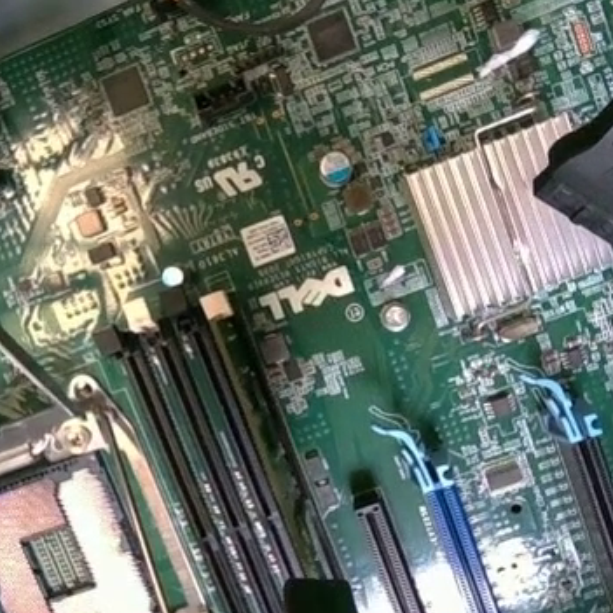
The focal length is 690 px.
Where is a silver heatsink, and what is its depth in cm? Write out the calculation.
Pixel: (502, 247)
Opposite edges: (483, 145), (538, 291)
Size in pixels = sqrt((538 - 483)**2 + (291 - 145)**2) = 156 px
Actual size ~ 4.1 cm
Distance from the camera = focal length * actual size / size in pixels = 690 * 4.1 / 156 = 18.1 cm
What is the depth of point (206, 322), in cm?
19.0
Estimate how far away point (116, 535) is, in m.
0.210
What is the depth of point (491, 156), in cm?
18.0
